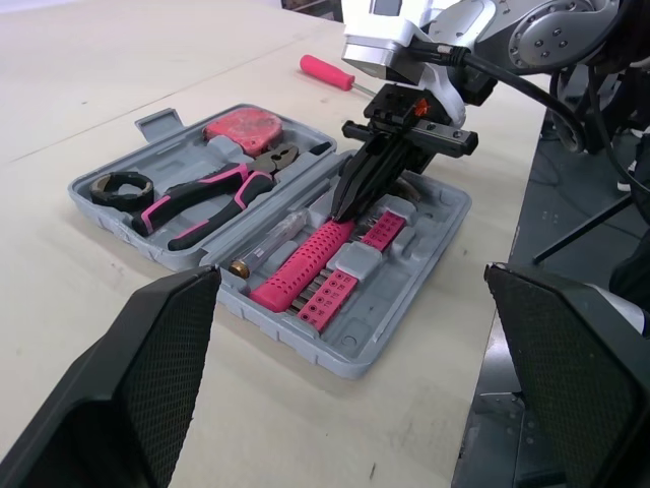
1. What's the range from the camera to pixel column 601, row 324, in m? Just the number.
0.065
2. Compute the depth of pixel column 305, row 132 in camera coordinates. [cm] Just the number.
37.4
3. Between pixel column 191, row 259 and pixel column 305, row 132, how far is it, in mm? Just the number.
185
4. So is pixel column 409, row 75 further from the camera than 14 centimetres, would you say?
yes
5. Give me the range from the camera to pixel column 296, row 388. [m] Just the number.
0.202
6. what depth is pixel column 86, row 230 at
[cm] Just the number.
27.1
